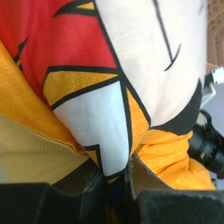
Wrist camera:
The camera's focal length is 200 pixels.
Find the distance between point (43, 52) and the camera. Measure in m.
Approx. 0.088 m.
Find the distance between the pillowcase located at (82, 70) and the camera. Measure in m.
Approx. 0.081 m.
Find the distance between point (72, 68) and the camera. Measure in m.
Approx. 0.082 m.
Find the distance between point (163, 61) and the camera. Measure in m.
Approx. 0.098 m.
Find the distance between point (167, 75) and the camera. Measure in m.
Approx. 0.103 m.
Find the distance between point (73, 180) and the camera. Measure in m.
Approx. 0.083 m.
